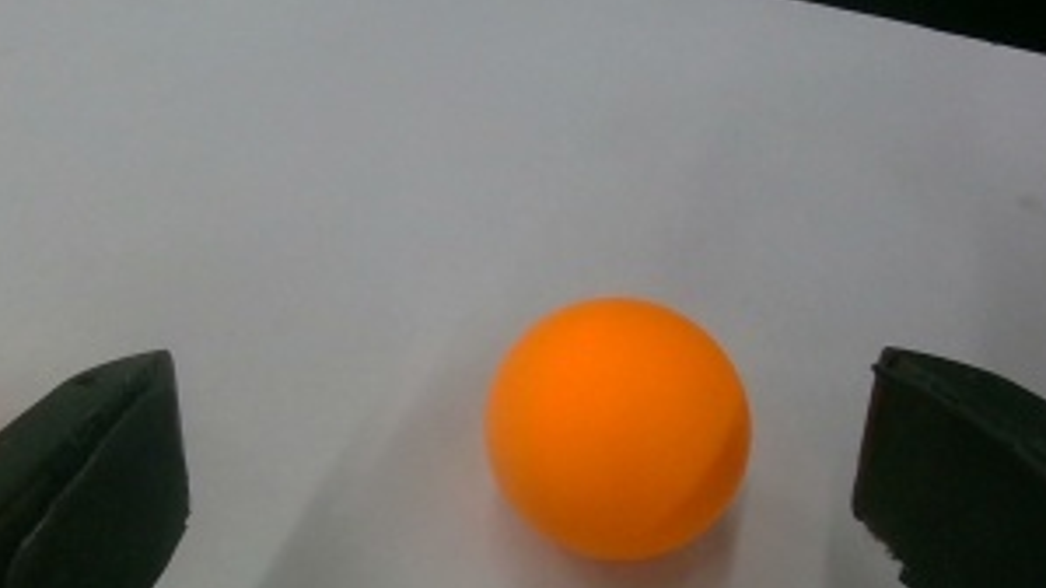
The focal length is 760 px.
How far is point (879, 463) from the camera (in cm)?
7.8
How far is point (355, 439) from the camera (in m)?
0.141
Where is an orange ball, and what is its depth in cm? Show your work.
Location: (617, 407)
Endpoints: (488, 428), (750, 428)
Apparent span = 750 - 488 = 262 px
Real span ≈ 3.8 cm
Distance from the camera = focal length * real span / apparent span = 760 * 3.8 / 262 = 11.0 cm
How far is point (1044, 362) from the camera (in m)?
0.158
